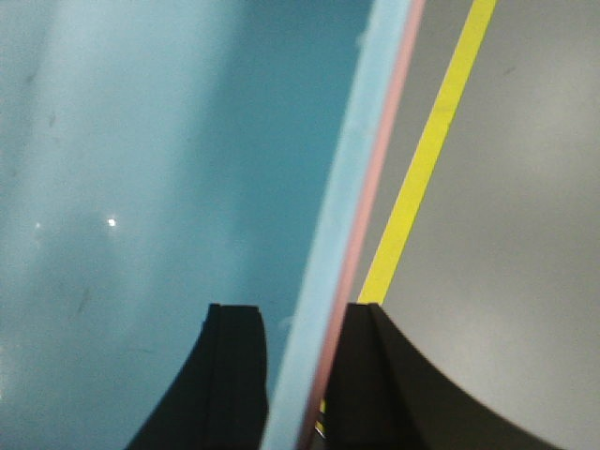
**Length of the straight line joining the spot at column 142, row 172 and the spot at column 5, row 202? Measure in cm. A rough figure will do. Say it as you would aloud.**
Six centimetres

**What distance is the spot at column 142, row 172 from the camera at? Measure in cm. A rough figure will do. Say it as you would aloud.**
Nineteen centimetres

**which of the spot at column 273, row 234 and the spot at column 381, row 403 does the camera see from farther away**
The spot at column 273, row 234

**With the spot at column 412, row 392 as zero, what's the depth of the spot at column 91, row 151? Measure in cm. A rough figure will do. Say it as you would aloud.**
Eleven centimetres

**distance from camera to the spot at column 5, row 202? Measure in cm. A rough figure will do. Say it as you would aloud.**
Nineteen centimetres

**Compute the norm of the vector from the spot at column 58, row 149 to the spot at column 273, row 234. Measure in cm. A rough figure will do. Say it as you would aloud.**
Nine centimetres

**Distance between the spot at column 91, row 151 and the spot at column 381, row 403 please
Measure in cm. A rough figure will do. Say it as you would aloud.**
Sixteen centimetres

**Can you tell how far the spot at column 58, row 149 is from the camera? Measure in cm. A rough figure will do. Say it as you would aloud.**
Nineteen centimetres

